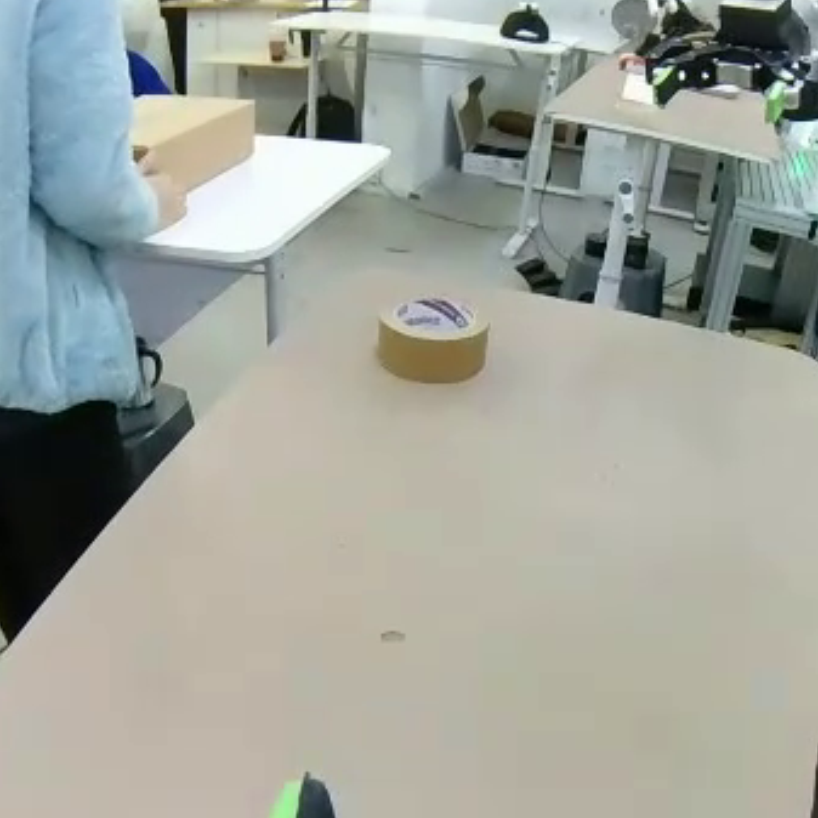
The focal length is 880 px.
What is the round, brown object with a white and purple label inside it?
It is a roll of tape.

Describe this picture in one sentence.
A roll of brown tape sits on a light-coloured table in a workshop-like room, with a person in a fluffy light blue top holding a cardboard box at a white table on the left.

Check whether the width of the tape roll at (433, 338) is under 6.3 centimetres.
no

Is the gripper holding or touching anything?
No, nothing that can be seen.

